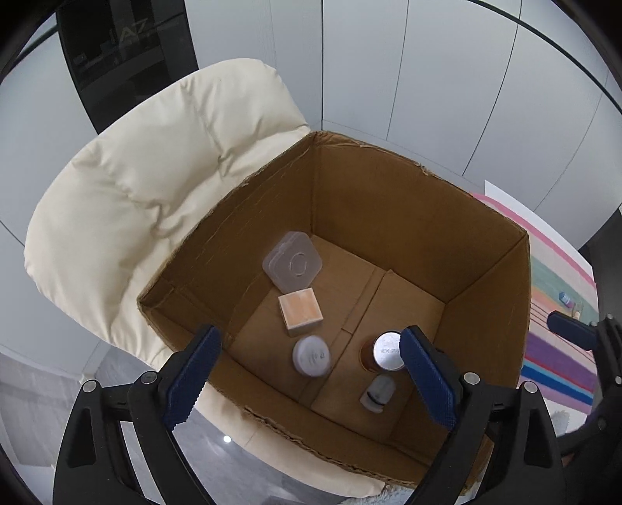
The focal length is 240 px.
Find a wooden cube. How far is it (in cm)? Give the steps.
Pixel: (301, 312)
Opposite edges: (282, 315), (318, 303)
Size in the image = sqrt((318 - 282)^2 + (315 - 303)^2) = 38 px
Physical size ≈ 5.2 cm
Depth = focal length * physical size / size in the image = 240 * 5.2 / 38 = 32.8 cm
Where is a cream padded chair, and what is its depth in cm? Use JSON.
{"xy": [136, 194], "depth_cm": 25.0}
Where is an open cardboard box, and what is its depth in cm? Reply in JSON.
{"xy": [388, 202], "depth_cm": 29.6}
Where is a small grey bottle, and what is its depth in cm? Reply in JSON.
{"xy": [377, 392], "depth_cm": 29.5}
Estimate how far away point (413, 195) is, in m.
0.265
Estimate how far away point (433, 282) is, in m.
0.363
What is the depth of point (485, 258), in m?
0.259
